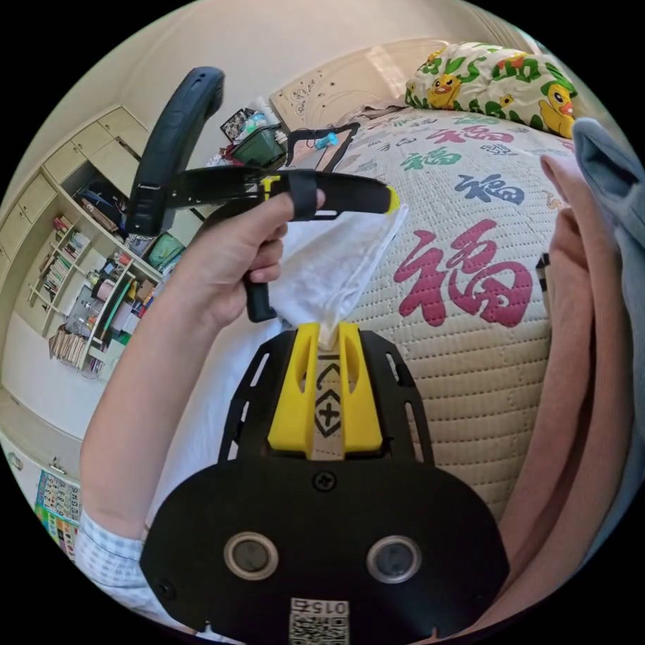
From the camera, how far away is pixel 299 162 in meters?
0.817

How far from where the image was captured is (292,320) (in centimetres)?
18.4

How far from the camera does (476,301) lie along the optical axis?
10.9cm

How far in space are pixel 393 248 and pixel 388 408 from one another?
0.515 feet

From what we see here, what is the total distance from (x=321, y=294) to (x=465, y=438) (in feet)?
0.532

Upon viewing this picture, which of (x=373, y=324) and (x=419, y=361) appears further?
(x=373, y=324)

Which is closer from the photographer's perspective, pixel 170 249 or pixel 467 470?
pixel 467 470

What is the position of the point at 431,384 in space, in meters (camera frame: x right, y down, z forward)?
(0.066, 0.037, 0.104)

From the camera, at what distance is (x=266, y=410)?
68mm

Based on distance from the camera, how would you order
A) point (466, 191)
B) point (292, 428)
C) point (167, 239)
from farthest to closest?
point (167, 239), point (466, 191), point (292, 428)

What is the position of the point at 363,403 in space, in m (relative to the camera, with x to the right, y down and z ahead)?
(0.015, 0.030, 0.070)

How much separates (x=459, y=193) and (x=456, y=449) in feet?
0.785

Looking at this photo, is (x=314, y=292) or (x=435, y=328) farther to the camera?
(x=314, y=292)

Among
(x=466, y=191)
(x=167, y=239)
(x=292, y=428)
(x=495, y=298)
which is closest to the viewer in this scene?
(x=292, y=428)

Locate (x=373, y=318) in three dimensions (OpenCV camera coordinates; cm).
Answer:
(4.0, -0.3, 15.1)

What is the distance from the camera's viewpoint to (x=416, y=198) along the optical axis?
0.194 m

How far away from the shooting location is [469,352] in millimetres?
99

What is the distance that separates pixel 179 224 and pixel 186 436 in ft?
7.753

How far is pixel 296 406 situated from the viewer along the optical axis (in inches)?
2.74

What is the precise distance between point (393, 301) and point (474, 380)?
0.082 m

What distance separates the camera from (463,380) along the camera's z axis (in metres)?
0.094

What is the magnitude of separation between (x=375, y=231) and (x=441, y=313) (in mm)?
123

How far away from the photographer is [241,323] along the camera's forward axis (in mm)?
240
